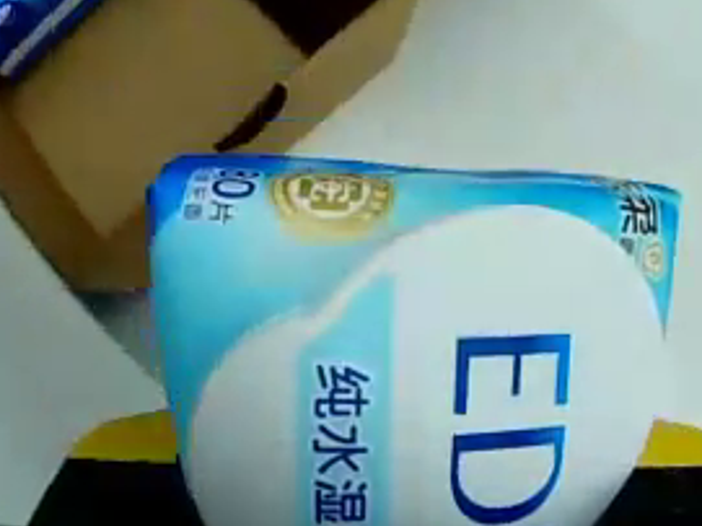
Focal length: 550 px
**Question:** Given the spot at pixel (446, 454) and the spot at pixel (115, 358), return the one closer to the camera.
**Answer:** The spot at pixel (446, 454).

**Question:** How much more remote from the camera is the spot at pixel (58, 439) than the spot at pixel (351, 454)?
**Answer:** Roughly 0.158 m.

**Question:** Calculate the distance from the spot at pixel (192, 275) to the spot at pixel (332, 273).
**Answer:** Roughly 0.019 m.

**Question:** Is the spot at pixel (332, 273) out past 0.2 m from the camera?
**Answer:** No.

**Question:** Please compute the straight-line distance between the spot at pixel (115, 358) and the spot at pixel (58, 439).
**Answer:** Roughly 0.055 m.

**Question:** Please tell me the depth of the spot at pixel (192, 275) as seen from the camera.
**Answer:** Roughly 0.072 m.

